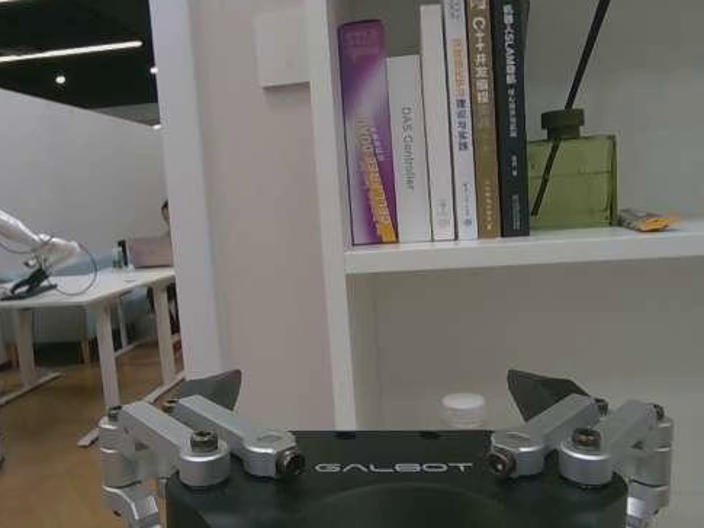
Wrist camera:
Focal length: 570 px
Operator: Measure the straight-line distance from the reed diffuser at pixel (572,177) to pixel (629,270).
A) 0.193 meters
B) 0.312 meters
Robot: A
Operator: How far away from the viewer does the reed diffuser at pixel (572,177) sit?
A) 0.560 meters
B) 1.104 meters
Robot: A
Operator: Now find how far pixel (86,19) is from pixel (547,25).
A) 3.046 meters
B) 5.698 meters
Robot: B
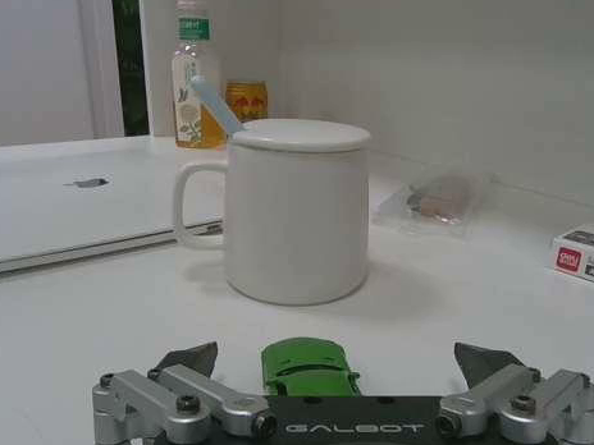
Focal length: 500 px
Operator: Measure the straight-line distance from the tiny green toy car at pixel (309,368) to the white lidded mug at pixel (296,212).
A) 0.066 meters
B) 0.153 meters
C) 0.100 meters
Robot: C
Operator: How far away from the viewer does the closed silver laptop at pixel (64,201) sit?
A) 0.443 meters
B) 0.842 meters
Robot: A
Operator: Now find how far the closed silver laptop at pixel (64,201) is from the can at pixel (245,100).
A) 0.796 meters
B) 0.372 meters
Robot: B
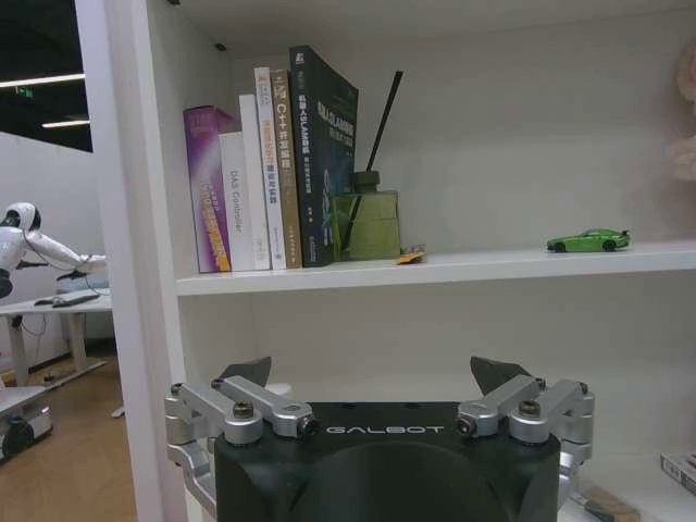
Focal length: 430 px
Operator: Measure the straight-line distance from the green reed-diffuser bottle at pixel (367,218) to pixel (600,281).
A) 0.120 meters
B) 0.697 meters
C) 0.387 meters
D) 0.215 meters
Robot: C
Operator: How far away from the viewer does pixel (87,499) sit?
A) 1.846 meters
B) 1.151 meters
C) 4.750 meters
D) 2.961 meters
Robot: A
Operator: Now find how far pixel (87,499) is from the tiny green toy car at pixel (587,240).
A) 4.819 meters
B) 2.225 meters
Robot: B
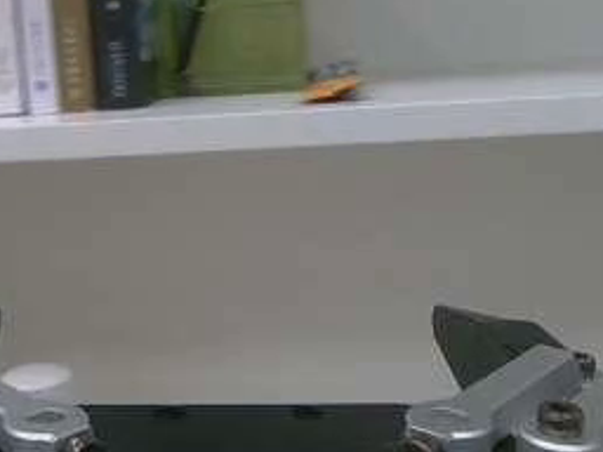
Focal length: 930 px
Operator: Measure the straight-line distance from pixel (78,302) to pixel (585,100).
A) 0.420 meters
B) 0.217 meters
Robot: A
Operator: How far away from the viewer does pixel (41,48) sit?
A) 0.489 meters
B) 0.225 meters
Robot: A
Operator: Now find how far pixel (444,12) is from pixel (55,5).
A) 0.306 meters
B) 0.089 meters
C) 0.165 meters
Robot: A
